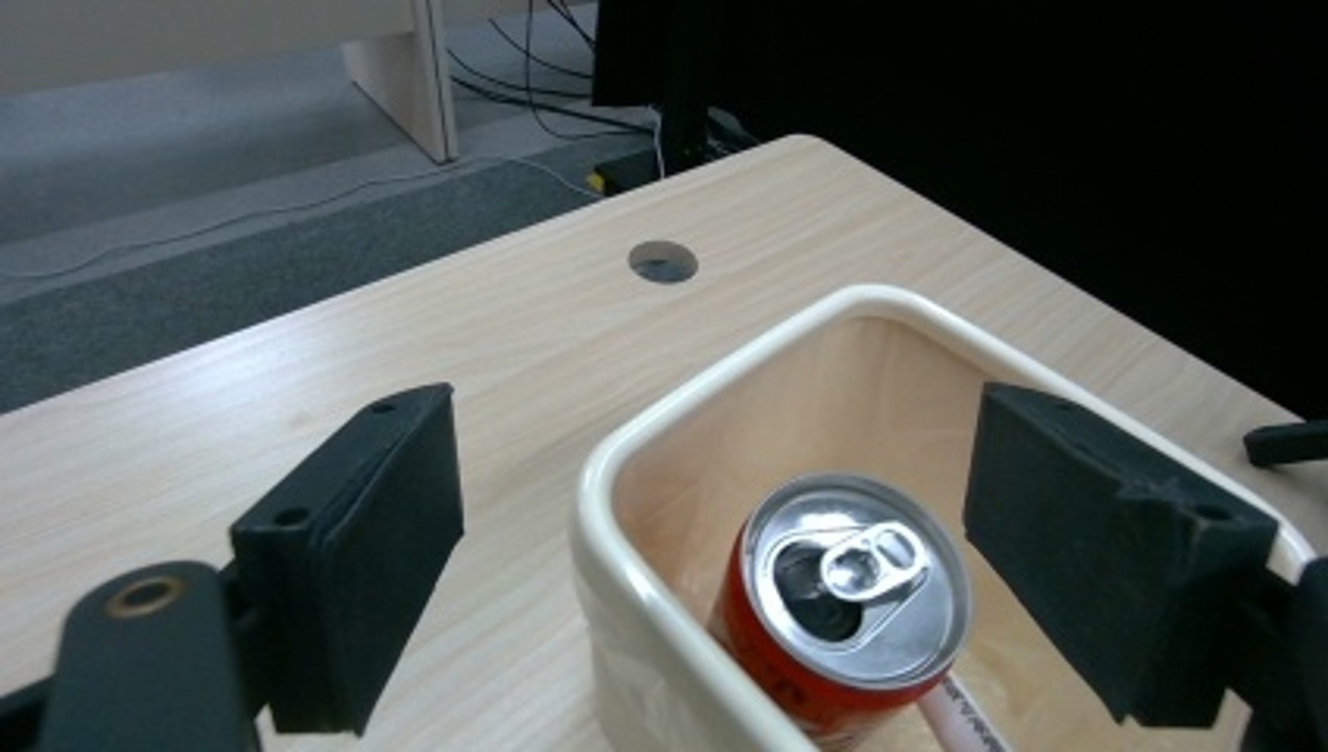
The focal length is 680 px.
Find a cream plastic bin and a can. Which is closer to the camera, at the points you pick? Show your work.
Cream plastic bin: pixel (847, 396), depth ≈ 26.5 cm
Can: pixel (840, 615), depth ≈ 15.3 cm
Compare the depths: 15.3 < 26.5
Answer: can
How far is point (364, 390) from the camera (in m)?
0.375
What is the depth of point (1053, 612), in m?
0.080
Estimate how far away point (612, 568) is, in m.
0.156
